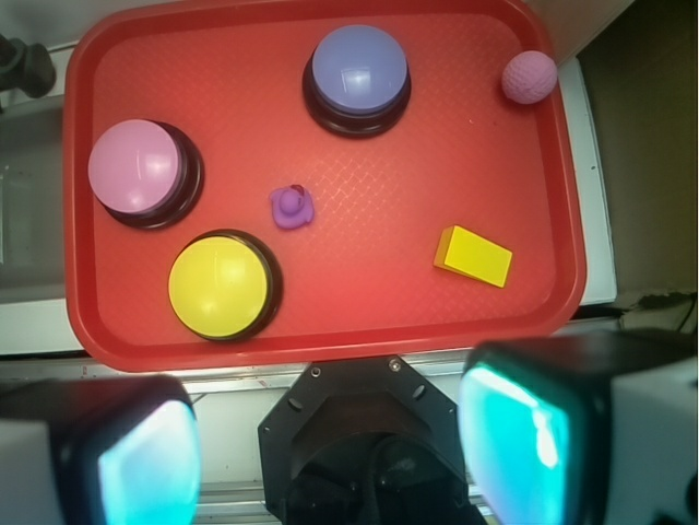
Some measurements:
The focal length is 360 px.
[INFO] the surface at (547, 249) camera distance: 12 inches
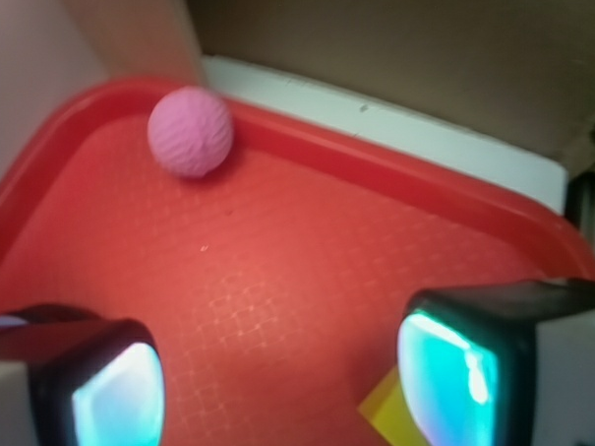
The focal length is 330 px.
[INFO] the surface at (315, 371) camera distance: 5 inches
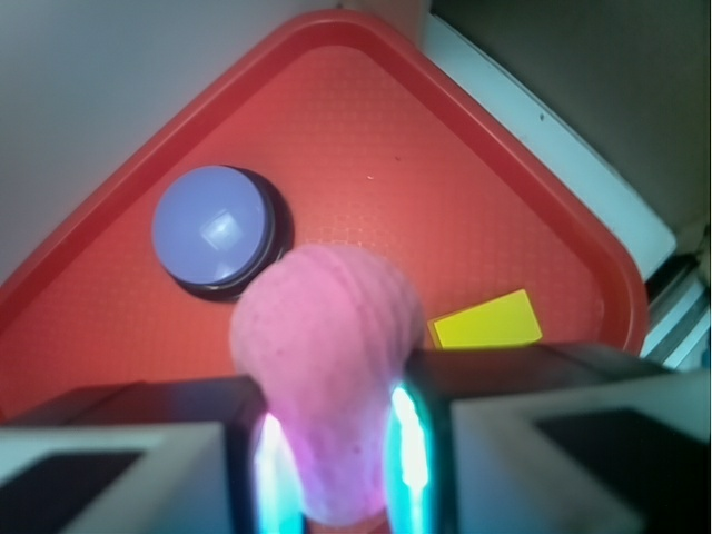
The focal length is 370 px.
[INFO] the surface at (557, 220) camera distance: 8 inches
